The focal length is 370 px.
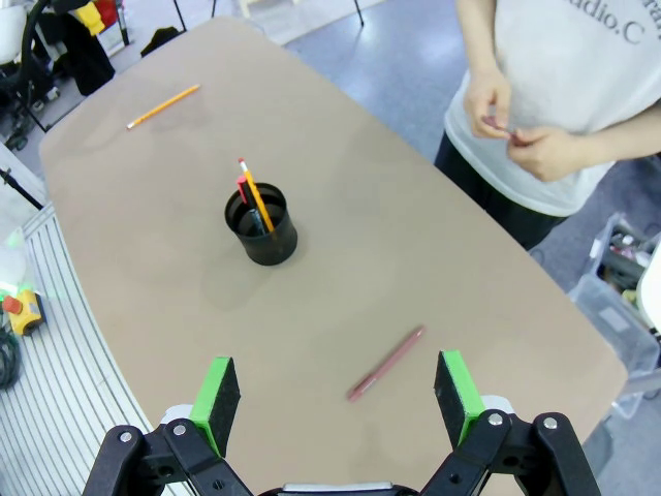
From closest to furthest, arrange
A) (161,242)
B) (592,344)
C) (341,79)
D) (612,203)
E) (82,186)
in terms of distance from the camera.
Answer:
(592,344) → (161,242) → (82,186) → (612,203) → (341,79)

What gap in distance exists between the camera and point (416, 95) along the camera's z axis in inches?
73.71

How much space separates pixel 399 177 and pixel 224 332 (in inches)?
14.24

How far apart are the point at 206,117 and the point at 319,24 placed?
199.9cm

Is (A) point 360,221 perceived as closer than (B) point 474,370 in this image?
No

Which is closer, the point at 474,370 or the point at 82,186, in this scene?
the point at 474,370

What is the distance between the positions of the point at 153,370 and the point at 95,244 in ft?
0.870

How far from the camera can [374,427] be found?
0.455 meters

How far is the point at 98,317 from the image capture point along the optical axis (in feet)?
1.756

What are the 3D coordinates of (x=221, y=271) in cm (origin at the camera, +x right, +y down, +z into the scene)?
(-16.4, 1.9, 55.1)

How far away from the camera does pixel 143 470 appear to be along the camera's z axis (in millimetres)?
83

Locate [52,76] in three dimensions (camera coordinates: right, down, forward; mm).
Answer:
(-2166, -1413, 2092)

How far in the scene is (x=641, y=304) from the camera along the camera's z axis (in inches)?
19.00

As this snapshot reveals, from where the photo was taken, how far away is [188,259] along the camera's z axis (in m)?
0.562

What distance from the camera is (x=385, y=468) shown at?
43.2 centimetres

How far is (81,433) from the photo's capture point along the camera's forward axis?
58.6cm

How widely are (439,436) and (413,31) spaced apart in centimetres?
242.5

